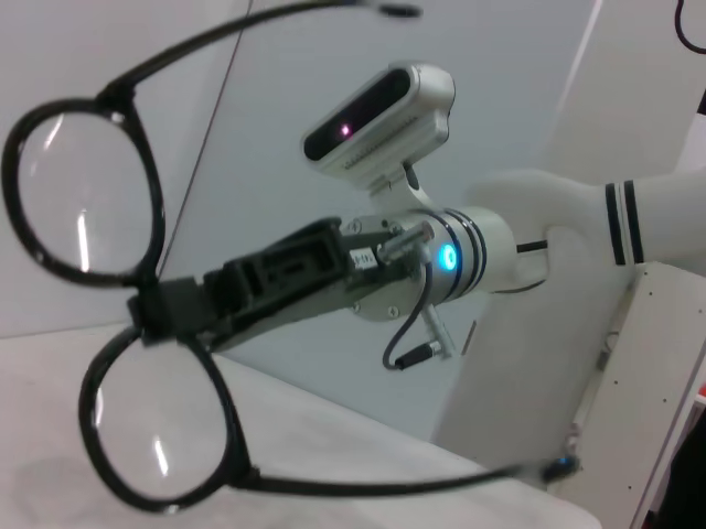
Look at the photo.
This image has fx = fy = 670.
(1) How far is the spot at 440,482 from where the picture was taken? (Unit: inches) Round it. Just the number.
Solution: 26
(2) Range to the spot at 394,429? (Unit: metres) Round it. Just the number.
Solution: 0.78
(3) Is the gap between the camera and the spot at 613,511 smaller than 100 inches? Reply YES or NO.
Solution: YES
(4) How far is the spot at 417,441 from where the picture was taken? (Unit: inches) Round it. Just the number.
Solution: 30
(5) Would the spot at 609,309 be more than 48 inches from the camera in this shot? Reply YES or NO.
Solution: YES
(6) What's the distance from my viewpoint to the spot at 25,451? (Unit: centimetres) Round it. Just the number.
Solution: 44
